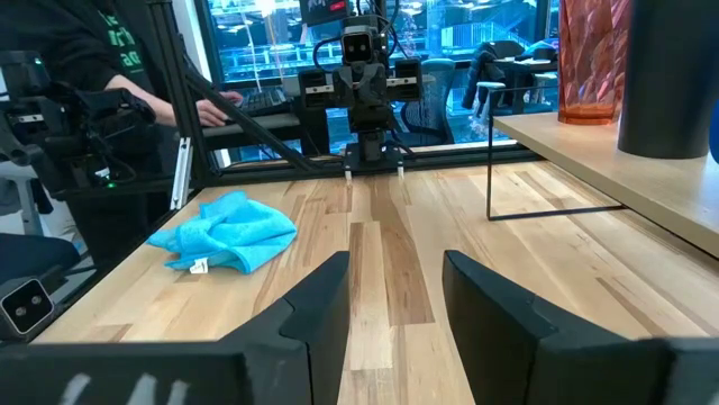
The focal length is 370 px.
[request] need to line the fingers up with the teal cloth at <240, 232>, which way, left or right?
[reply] left
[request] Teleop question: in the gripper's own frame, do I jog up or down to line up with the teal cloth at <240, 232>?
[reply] down
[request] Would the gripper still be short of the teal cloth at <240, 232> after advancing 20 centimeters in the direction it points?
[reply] yes
